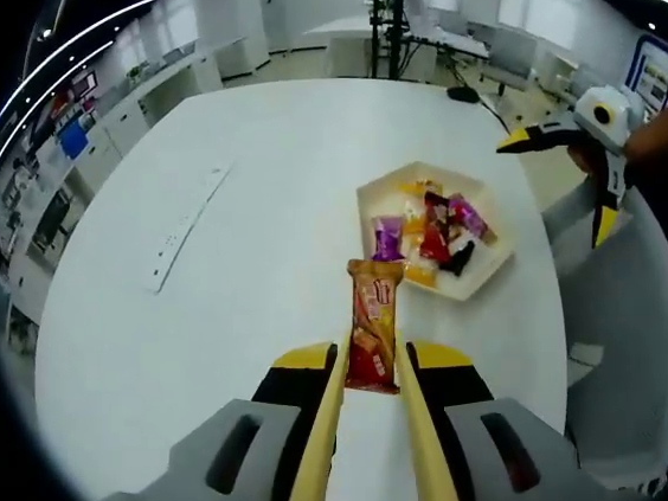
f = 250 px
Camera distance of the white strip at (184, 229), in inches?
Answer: The white strip at (184, 229) sits about 14.9 in away.
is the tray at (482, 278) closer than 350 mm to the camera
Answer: Yes.
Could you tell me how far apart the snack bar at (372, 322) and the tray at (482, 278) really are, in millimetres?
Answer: approx 181 mm
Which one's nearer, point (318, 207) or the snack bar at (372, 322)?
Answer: The snack bar at (372, 322), I think.
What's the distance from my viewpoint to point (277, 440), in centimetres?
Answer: 5.0 cm.
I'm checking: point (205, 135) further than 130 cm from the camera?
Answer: No.
